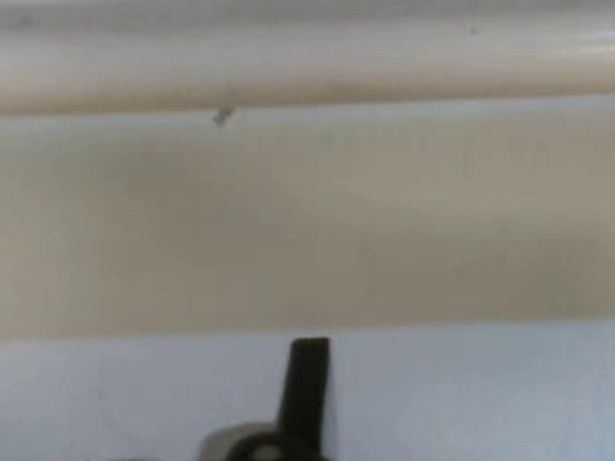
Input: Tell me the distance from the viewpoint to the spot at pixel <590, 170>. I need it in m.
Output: Maybe 0.302 m.
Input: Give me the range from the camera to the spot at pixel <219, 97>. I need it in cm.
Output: Roughly 18.8 cm.
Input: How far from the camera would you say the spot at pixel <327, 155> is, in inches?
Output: I'd say 12.3 in.
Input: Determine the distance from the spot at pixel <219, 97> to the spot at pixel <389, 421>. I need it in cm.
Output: Around 12.1 cm, point to point.
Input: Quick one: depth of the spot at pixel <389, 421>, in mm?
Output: Its depth is about 280 mm.
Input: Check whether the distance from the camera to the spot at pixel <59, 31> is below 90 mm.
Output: no
